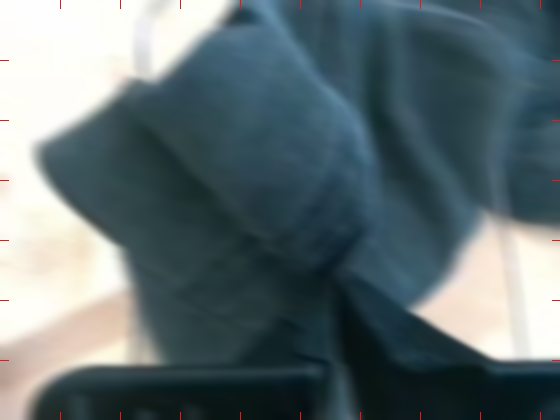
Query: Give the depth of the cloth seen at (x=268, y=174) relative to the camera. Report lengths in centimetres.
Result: Around 10.1cm.
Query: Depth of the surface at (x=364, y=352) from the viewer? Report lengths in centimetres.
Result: Maybe 7.5cm.
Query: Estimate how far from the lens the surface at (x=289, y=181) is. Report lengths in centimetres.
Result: I'd say 10.1cm.
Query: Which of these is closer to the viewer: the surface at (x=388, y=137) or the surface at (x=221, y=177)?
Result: The surface at (x=221, y=177) is closest.
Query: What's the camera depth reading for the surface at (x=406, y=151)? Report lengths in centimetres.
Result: 15.6cm.
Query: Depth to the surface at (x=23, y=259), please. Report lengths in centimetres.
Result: About 23.4cm.
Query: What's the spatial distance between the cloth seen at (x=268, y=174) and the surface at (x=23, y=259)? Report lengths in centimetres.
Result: Looks like 20.6cm.
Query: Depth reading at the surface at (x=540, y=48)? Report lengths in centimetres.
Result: The surface at (x=540, y=48) sits about 22.9cm away.
